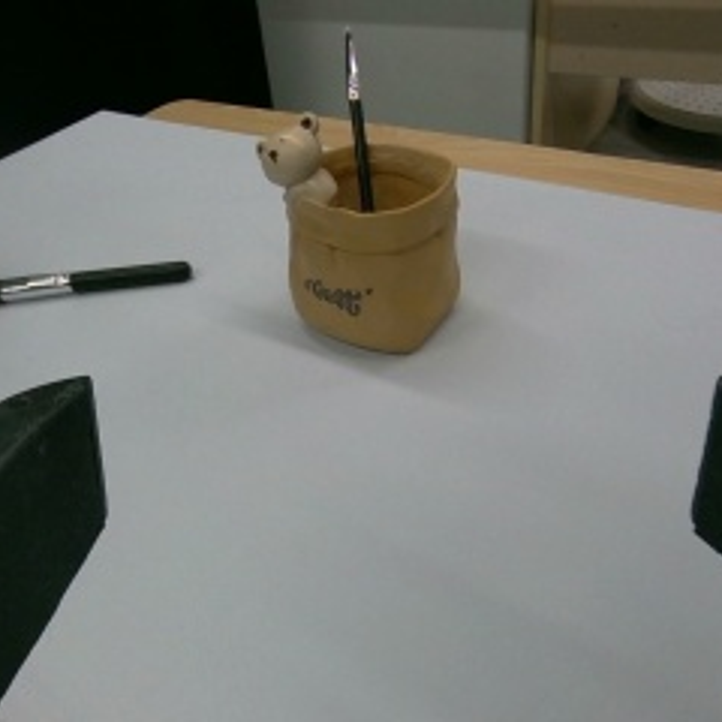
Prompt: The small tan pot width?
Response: Approximately 2.9 inches

